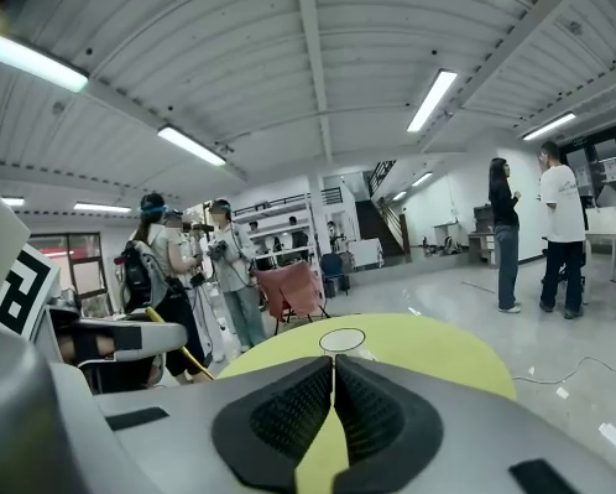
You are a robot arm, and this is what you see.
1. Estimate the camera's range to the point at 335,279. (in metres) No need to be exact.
3.7 m
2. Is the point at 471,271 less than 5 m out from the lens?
yes
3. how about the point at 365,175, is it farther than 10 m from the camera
no
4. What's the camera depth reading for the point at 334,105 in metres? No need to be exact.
2.4 m
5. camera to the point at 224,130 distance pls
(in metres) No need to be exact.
2.5 m
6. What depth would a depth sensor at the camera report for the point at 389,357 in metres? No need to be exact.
0.3 m
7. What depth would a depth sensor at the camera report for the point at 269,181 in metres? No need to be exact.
4.1 m
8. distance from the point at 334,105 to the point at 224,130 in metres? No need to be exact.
1.6 m
